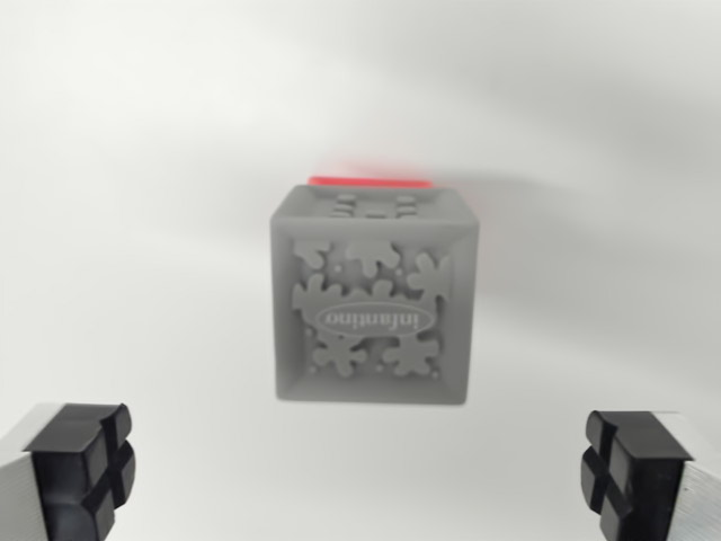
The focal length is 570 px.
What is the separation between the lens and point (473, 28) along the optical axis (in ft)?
0.77

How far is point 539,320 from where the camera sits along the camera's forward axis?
268 millimetres

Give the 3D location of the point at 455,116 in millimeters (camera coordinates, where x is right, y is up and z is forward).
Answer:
(37, 67, 244)

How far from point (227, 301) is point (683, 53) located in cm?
22.4

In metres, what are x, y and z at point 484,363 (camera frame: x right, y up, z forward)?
(0.056, -0.044, 0.275)

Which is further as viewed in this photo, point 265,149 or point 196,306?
point 196,306

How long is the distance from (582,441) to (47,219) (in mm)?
275

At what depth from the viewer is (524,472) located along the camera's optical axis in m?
0.29

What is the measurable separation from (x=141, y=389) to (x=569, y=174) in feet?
0.74

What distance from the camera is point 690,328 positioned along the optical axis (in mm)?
268

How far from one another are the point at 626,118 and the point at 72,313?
0.26 metres

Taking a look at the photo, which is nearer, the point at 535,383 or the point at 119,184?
the point at 119,184

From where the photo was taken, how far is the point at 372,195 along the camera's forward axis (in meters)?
0.19

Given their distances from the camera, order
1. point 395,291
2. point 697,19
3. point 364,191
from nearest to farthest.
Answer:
point 395,291 < point 364,191 < point 697,19

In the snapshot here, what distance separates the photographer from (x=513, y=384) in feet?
0.91

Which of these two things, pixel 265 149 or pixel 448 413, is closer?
pixel 265 149

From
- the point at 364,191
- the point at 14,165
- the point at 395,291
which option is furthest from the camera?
the point at 14,165

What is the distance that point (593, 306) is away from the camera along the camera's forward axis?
266 mm

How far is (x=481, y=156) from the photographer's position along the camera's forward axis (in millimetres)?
248

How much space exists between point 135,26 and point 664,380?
285mm

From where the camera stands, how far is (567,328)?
0.27 m

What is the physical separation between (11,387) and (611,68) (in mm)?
312

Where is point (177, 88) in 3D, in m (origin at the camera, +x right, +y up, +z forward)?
(-0.081, 0.078, 0.243)
